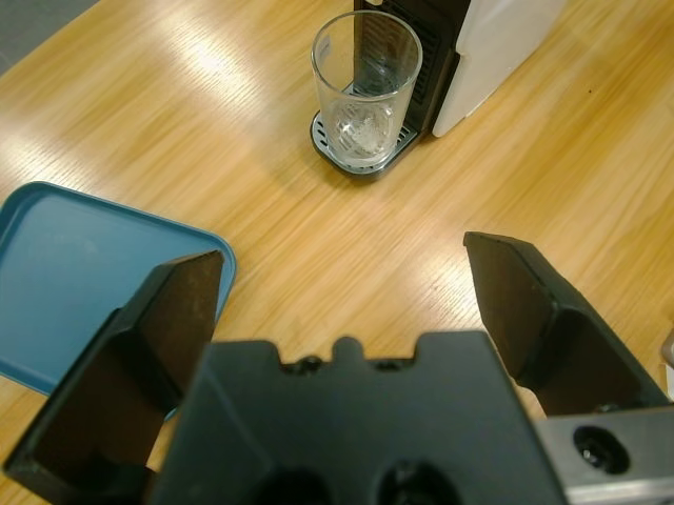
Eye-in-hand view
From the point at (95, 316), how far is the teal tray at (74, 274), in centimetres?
About 4.6 cm.
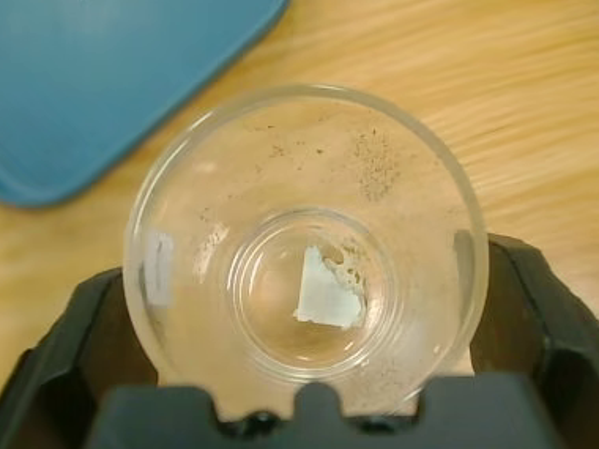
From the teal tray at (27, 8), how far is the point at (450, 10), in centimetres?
About 18.9 cm.
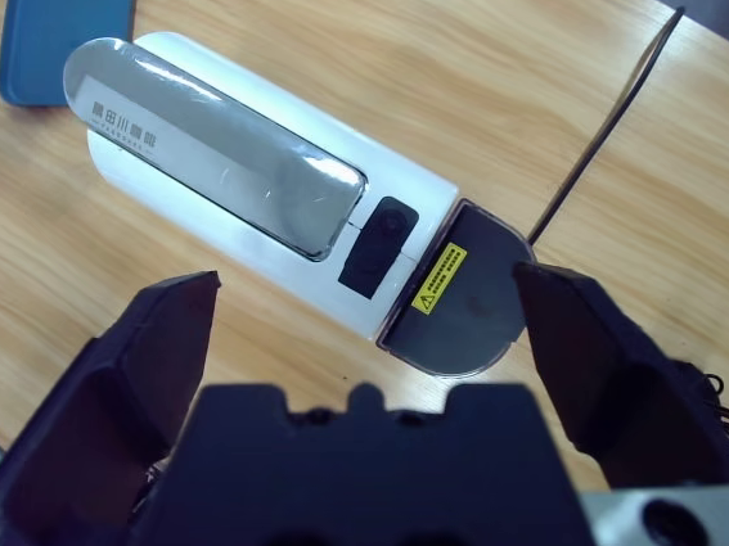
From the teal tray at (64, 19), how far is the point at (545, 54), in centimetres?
About 54.2 cm.
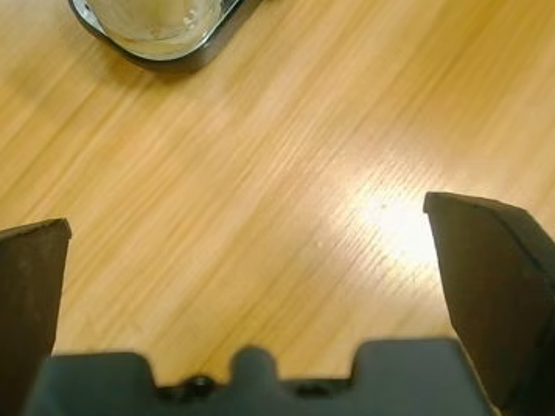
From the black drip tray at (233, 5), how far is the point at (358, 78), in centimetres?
About 7.9 cm.
